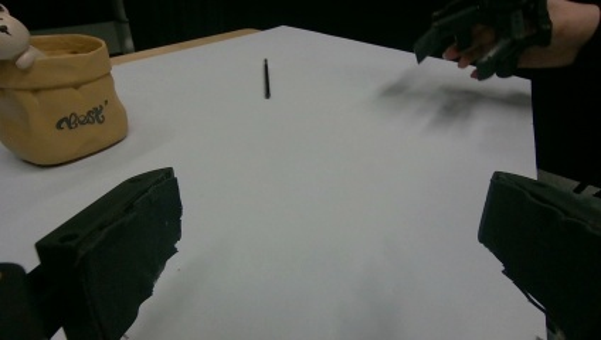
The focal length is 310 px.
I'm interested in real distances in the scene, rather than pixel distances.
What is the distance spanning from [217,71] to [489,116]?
1.189 feet

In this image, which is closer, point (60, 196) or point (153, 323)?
point (153, 323)

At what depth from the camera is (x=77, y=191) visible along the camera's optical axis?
212 millimetres

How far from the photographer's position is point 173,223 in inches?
3.38

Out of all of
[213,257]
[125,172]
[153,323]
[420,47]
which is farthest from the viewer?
[420,47]

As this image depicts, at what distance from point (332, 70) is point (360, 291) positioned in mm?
383

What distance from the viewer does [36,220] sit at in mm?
190

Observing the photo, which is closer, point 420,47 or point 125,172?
point 125,172

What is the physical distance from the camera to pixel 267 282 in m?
0.168

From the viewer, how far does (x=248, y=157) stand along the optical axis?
0.865ft

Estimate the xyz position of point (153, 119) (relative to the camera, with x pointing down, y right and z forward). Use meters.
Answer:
(-0.050, -0.146, 0.305)

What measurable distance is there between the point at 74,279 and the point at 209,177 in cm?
18.6

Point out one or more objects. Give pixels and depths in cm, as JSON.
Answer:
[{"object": "pouch", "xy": [61, 99], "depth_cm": 21.5}, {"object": "stick", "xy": [267, 78], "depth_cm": 40.9}]

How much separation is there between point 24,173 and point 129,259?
228 millimetres

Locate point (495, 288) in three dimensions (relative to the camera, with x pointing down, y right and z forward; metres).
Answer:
(0.068, 0.113, 0.177)

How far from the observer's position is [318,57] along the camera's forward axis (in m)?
0.525

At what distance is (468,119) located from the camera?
0.370 metres

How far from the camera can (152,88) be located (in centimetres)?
36.6
